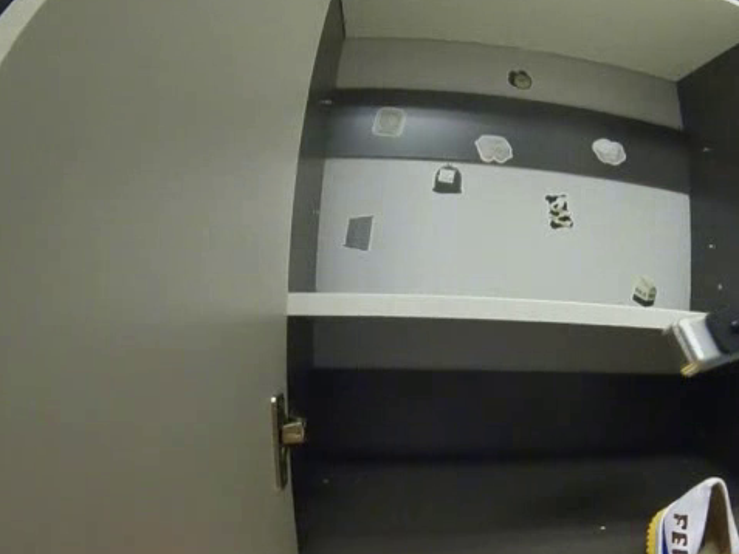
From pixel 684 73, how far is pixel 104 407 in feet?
2.601

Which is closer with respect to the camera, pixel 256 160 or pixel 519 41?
pixel 256 160

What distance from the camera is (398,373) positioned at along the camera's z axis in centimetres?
54.0

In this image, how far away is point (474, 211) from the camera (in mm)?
580

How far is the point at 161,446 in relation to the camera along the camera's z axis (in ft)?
0.442

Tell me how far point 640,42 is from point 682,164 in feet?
0.688

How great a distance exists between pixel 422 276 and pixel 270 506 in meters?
0.386

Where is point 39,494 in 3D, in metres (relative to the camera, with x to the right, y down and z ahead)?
(-0.071, 0.043, 0.076)

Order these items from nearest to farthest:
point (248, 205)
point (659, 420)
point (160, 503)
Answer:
point (160, 503) < point (248, 205) < point (659, 420)

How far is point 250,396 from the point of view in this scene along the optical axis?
0.742 feet

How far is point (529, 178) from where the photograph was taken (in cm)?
58.1

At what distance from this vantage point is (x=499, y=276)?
57.4 cm

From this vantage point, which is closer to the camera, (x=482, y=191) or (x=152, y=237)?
(x=152, y=237)

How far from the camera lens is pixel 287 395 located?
30.4 centimetres

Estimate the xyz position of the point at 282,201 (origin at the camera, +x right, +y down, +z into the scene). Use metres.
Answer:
(-0.052, -0.052, 0.290)

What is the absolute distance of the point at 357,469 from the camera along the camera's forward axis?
47.1 centimetres

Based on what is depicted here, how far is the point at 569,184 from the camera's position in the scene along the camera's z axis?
580 mm

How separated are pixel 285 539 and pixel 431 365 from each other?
1.046 ft

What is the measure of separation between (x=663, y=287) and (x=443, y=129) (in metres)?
0.363

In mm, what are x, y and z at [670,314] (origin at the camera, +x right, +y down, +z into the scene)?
(203, 20, 292)

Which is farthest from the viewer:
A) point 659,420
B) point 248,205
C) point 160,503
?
point 659,420

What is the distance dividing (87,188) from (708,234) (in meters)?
0.646

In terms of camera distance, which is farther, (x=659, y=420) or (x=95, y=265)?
(x=659, y=420)
